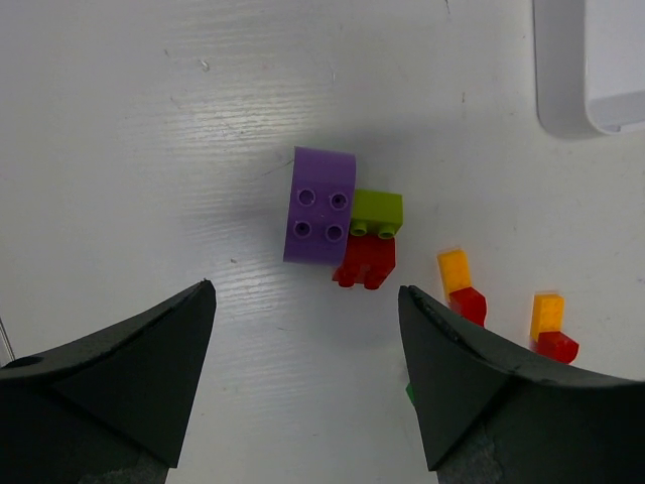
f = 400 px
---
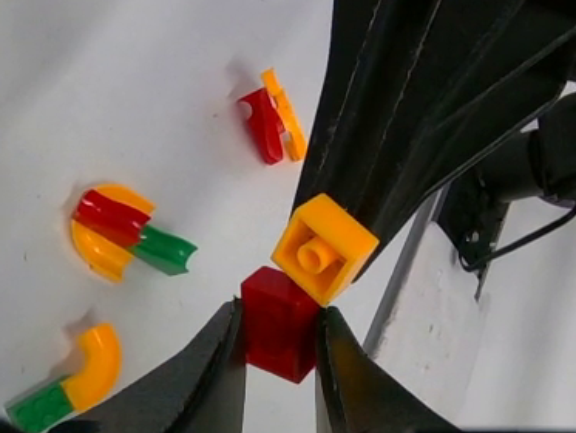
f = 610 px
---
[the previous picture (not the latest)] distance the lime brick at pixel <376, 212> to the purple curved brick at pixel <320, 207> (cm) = 4
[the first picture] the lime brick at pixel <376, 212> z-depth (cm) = 22
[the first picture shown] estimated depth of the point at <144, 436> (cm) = 9
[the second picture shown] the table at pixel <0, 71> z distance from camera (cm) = 31
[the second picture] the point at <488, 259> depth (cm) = 57
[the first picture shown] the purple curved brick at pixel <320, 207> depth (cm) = 20
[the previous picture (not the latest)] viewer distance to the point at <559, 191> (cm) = 26
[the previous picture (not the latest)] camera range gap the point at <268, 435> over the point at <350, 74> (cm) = 6
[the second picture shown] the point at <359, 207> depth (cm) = 13
